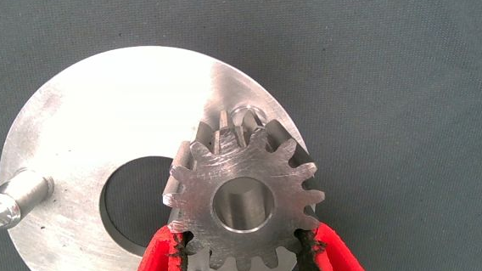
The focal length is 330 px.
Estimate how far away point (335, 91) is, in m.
0.135
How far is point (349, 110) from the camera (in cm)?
13.8
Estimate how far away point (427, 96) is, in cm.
13.6
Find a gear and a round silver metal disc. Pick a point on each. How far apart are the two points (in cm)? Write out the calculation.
Gear: at (215, 191), depth ≈ 8.1 cm
Round silver metal disc: at (126, 104), depth ≈ 12.8 cm
Offset in the image plane ≈ 4.4 cm
Depth offset = 12.8 - 8.1 = 4.7 cm
Distance = √(offset in the image plane² + depth offset²) = √(4.4² + 4.7²) = 6.4 cm
